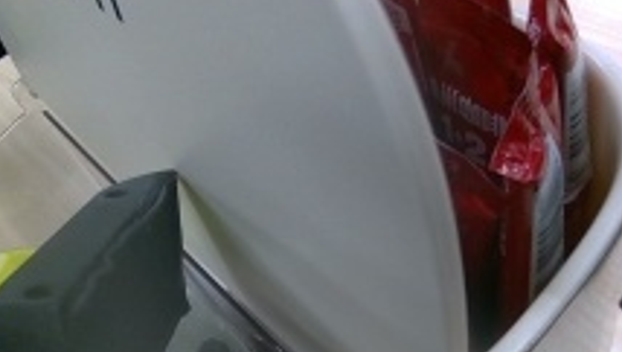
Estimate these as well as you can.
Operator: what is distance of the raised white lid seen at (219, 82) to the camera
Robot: Somewhere near 61 millimetres.
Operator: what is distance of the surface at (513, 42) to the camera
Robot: Somewhere near 97 millimetres.
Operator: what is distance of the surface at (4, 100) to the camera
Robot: Somewhere near 440 millimetres.
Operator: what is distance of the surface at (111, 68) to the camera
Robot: Somewhere near 86 millimetres.
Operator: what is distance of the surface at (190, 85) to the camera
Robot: Somewhere near 67 millimetres.
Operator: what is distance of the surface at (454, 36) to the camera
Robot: Somewhere near 111 millimetres.
